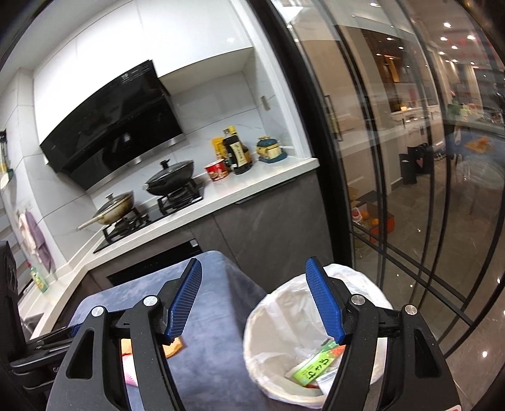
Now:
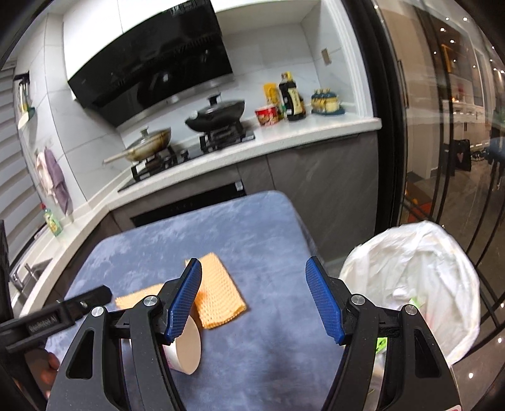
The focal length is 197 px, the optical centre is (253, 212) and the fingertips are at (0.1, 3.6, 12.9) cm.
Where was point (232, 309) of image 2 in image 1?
[173, 347]
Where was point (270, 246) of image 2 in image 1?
[203, 299]
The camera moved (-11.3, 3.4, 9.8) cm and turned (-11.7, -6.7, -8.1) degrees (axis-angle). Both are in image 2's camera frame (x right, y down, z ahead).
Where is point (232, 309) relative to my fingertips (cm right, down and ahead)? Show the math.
In image 1: (173, 347)
Lens distortion: too large to triangulate
Depth by eye ≈ 23.3 cm
Right of the camera ≈ -2.7 cm
Down from the camera ≈ 12.6 cm
From the fingertips = (right, down, depth) - fingertips = (-2.7, 12.6, 23.3) - (0.1, 3.6, 12.9) = (-2.8, 9.0, 10.4) cm
If I closed now, would that point be between the fingertips? no
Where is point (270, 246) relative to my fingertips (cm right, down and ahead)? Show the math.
In image 1: (203, 299)
Lens distortion: too large to triangulate
Depth by eye ≈ 33.9 cm
Right of the camera = (x - centre x) · depth / focal length = (270 - 253) · 33.9 / 197 = 2.9 cm
Down from the camera = (y - centre y) · depth / focal length = (246 - 212) · 33.9 / 197 = 5.9 cm
From the fingertips = (right, down, depth) - fingertips = (2.9, 5.9, 33.9) - (0.1, 3.6, 12.9) = (2.8, 2.3, 21.0) cm
If I closed now, would that point be between the fingertips? no
